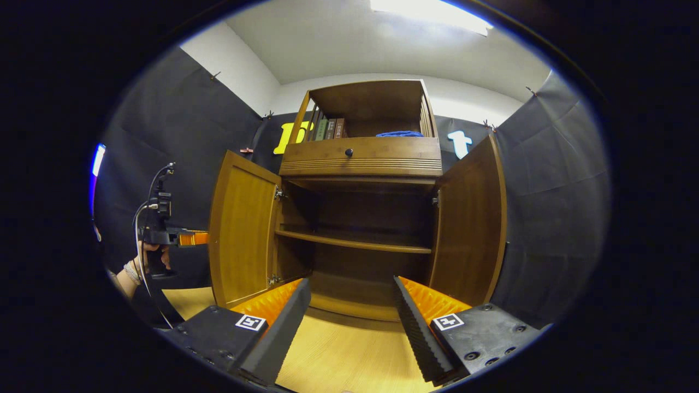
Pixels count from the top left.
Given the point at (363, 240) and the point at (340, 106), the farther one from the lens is the point at (340, 106).
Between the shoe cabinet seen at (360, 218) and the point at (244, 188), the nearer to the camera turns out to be the point at (244, 188).
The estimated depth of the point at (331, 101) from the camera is 32.3 in.
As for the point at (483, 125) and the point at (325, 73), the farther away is the point at (325, 73).
